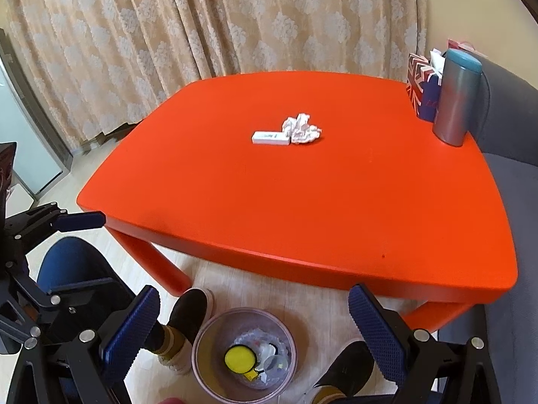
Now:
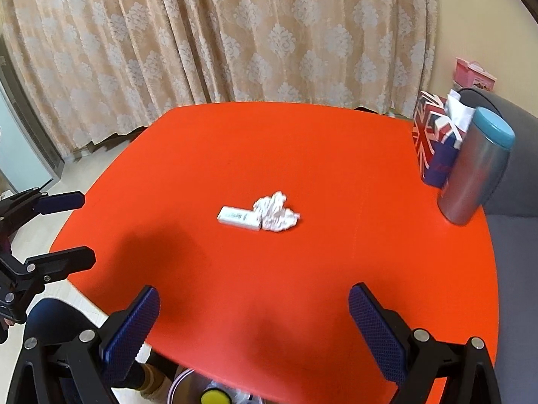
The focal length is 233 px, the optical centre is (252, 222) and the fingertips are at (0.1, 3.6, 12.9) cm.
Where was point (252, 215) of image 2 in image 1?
[282, 134]
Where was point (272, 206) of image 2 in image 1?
[298, 122]
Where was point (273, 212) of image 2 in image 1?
[300, 125]
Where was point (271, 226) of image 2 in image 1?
[299, 138]
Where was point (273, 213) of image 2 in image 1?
[300, 126]
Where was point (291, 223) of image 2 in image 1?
[315, 136]
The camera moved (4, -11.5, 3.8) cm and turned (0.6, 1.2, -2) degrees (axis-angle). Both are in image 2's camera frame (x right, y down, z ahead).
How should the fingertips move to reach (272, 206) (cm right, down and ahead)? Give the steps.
In image 1: (298, 122)
Lens distortion: too large to triangulate
Depth by eye ≈ 26.0 cm
Right of the camera = (x - centre x) × depth / focal length = (272 - 252) × 26.0 / 233 = 2.2 cm
Down from the camera = (y - centre y) × depth / focal length = (206 - 222) × 26.0 / 233 = -1.8 cm
From the fingertips = (right, down, depth) - fingertips = (2.2, -1.8, 26.0) - (0.1, 3.6, 12.9) = (2.1, -5.4, 13.1) cm
Between the fingers? no
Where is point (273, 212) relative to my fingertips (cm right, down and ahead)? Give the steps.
In image 1: (300, 125)
Lens distortion: too large to triangulate
Depth by eye ≈ 26.0 cm
Right of the camera = (x - centre x) × depth / focal length = (273 - 252) × 26.0 / 233 = 2.3 cm
Down from the camera = (y - centre y) × depth / focal length = (212 - 222) × 26.0 / 233 = -1.1 cm
From the fingertips = (right, down, depth) - fingertips = (2.3, -1.1, 26.0) - (0.1, 3.6, 12.9) = (2.2, -4.7, 13.1) cm
Between the fingers? no
